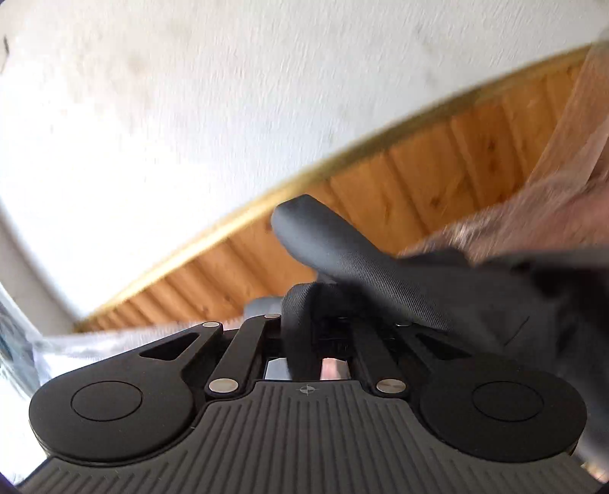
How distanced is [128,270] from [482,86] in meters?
0.670

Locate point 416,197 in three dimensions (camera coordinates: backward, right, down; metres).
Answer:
(-0.356, 0.139, -0.060)

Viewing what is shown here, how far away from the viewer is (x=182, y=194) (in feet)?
1.284

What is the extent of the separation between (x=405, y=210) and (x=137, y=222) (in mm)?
431

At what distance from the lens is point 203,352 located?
0.072 meters

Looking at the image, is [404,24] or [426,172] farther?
[426,172]

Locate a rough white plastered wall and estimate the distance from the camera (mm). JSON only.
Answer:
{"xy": [190, 95], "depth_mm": 313}

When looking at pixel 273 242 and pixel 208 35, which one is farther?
pixel 273 242

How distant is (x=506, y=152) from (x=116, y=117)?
559 mm

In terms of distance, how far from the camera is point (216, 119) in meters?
0.329

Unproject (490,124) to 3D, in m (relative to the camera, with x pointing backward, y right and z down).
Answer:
(-0.288, 0.228, -0.151)

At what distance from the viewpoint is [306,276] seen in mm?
444

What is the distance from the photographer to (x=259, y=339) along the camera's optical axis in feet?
0.267

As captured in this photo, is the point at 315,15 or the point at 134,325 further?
the point at 134,325

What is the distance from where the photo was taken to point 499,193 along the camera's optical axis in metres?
0.334

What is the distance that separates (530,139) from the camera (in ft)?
0.935

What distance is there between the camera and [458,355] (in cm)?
7.0

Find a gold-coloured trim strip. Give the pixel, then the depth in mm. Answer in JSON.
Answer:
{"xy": [236, 219], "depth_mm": 404}

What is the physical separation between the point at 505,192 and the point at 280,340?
386 mm
